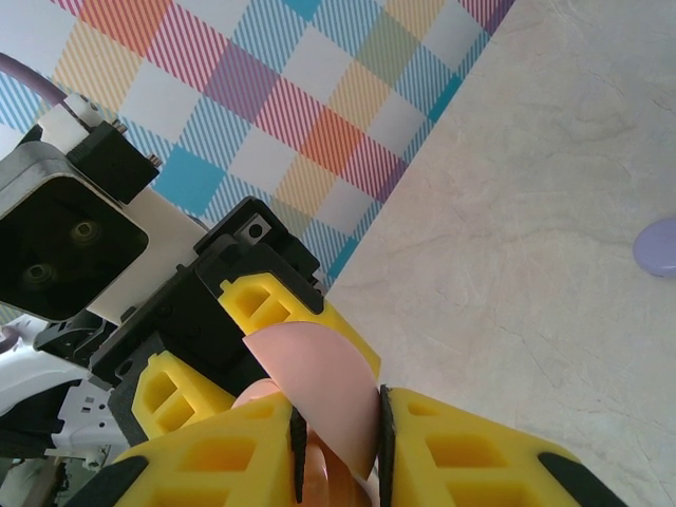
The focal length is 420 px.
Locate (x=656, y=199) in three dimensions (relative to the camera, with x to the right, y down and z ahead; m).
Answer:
(0.285, -0.049, 0.362)

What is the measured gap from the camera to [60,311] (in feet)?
0.429

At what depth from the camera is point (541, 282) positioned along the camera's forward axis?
0.420 meters

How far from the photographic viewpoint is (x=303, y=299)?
0.425ft

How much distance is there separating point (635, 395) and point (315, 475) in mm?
332

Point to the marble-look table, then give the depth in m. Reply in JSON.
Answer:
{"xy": [528, 211], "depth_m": 0.468}

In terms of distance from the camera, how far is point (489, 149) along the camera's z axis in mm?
561

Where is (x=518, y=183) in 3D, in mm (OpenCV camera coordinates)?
(223, -86, 498)

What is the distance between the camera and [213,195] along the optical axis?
68.3cm

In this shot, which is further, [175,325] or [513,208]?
[513,208]

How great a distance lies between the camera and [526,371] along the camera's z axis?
1.295 feet

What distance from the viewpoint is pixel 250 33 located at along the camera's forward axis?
0.608 meters

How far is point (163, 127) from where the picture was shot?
2.028ft

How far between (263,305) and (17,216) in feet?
0.231

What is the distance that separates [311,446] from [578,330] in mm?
359

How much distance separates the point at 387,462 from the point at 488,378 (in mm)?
390

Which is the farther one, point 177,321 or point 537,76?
point 537,76

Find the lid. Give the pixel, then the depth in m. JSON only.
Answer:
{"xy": [318, 381], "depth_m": 0.084}
